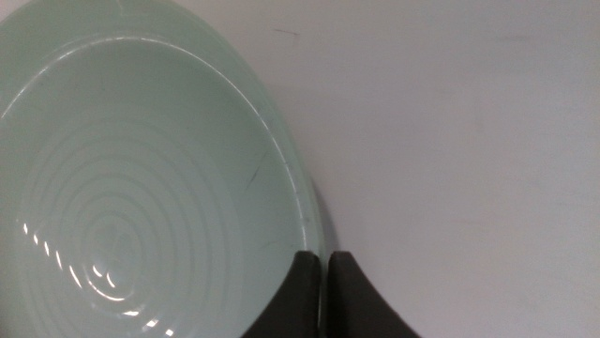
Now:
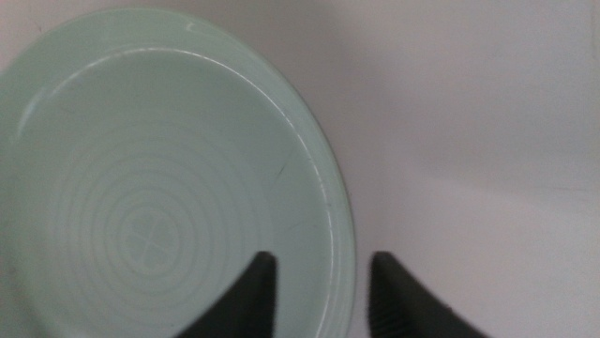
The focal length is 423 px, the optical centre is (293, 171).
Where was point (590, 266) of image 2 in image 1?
[490, 287]
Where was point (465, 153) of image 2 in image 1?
[400, 206]
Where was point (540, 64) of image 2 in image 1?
[447, 145]
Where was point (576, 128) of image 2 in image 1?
[473, 189]
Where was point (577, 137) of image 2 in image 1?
[475, 195]
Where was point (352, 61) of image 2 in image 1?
[319, 141]
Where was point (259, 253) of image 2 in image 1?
on the gripper
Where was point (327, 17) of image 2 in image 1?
[302, 109]
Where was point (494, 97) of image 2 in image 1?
[418, 167]
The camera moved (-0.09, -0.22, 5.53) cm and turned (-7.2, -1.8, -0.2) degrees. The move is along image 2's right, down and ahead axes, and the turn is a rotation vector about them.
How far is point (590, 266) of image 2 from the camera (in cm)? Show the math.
In image 1: (490, 287)
Lens distortion: small
Without the rotation = (490, 287) rotated by (7.2, 1.8, 0.2) degrees = (501, 233)
Parallax in x = 501 - 590 = -89 px
Pixels from centre = 501 - 293 = 208 px
Depth = (focal length * move right - pixels from centre * move ahead) / parallax = (423 * (-0.09) - 208 * 5.53) / (-89) = (-38.07 - 1150.24) / (-89) = -1188.31 / (-89) = 13.4 cm
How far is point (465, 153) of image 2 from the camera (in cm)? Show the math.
In image 1: (400, 206)
Lens distortion: small
Without the rotation = (400, 206) rotated by (7.2, 1.8, 0.2) degrees = (414, 153)
Parallax in x = 414 - 465 = -51 px
Pixels from centre = 414 - 293 = 121 px
Depth = (focal length * move right - pixels from centre * move ahead) / parallax = (423 * (-0.09) - 121 * 5.53) / (-51) = (-38.07 - 669.13) / (-51) = -707.2 / (-51) = 13.9 cm
